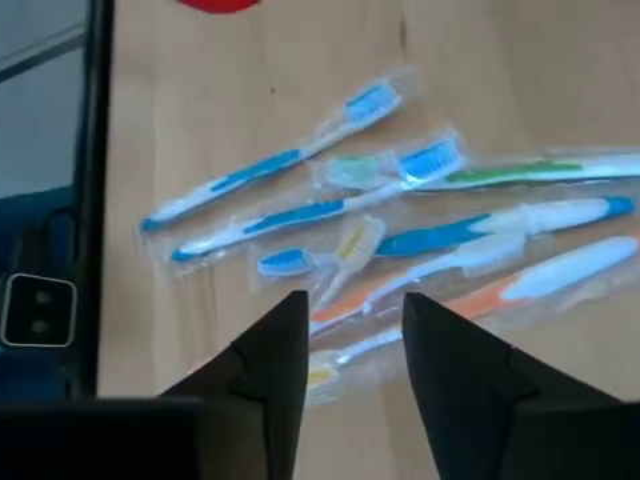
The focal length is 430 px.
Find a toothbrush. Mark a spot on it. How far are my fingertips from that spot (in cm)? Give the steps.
Where the fingertips would meet: pixel (361, 311), depth ~ 10.9 cm
Toothbrush: pixel (384, 95), depth ~ 23.8 cm
Ahead = object depth - fingertip depth = 23.8 - 10.9 = 12.9 cm
Right of the fingertips ~ 2.5 cm
Down from the fingertips ~ -9.7 cm
Total distance = sqrt(ahead**2 + right**2 + down**2) = sqrt(12.9**2 + 2.5**2 + (-9.7)**2) = 16.3 cm
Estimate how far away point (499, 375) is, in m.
0.066
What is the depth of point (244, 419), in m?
0.048
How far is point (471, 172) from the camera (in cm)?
22.0
